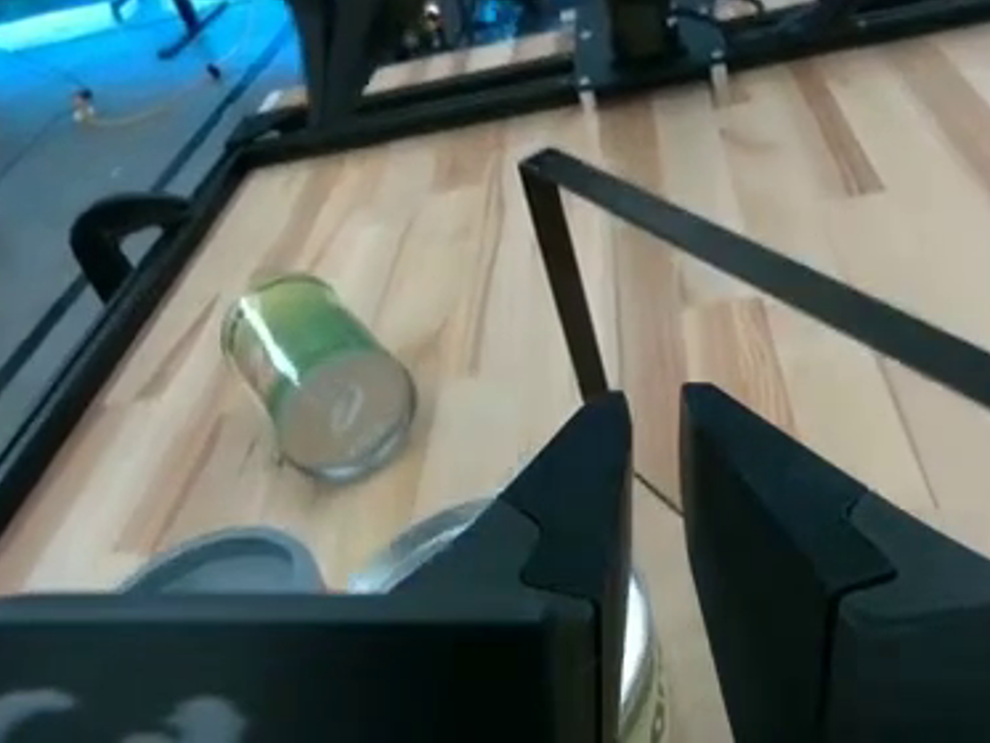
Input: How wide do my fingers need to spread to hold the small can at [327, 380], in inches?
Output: 2.4 inches
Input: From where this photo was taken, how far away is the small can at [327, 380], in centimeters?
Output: 40.8 centimeters
